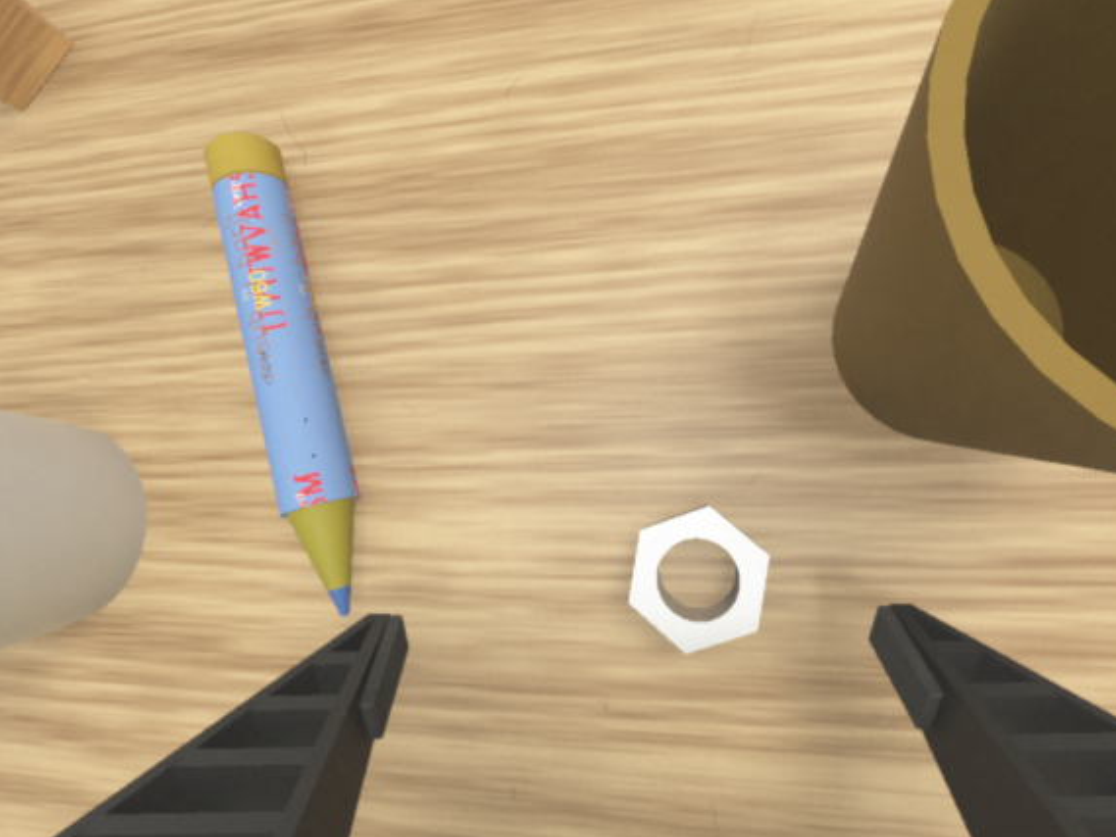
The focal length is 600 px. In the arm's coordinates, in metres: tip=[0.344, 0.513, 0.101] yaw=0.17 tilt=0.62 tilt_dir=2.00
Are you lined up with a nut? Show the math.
Nut: at (710, 618)
Spot straight below the gripper: (647, 602)
Error right in the image ~ 0.013 m
Error up in the image ~ -0.003 m
Image right, in the arm's axes = (cos(yaw), sin(yaw)) = (cos(0.17), sin(0.17)) = (0.986, 0.169)
Image up, in the arm's axes = (-sin(yaw), cos(yaw)) = (-0.169, 0.986)
Move = error right * image right + error up * image up = 0.013 * (0.986, 0.169) + (-0.003) * (-0.169, 0.986) = (0.013, -0.001) m
Target = tip + move = (0.344, 0.513) + (0.013, -0.001) = (0.357, 0.512) m
Distance to move = sqrt(0.013**2 + (-0.001)**2) = 0.013 m
Lined up (within 0.02 m)? 0.013 < 0.02, so yes
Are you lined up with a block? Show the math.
Block: at (0, 38)
Spot straight below the gripper: (647, 602)
Error right in the image ~ -0.174 m
Error up in the image ~ 0.150 m
Image right, in the arm's axes = (cos(yaw), sin(yaw)) = (cos(0.17), sin(0.17)) = (0.986, 0.169)
Image up, in the arm's axes = (-sin(yaw), cos(yaw)) = (-0.169, 0.986)
Move = error right * image right + error up * image up = -0.174 * (0.986, 0.169) + 0.150 * (-0.169, 0.986) = (-0.197, 0.118) m
Target = tip + move = (0.344, 0.513) + (-0.197, 0.118) = (0.147, 0.631) m
Distance to move = sqrt((-0.197)**2 + 0.118**2) = 0.230 m
Lined up (within 0.02 m)? 0.230 >= 0.02, so no
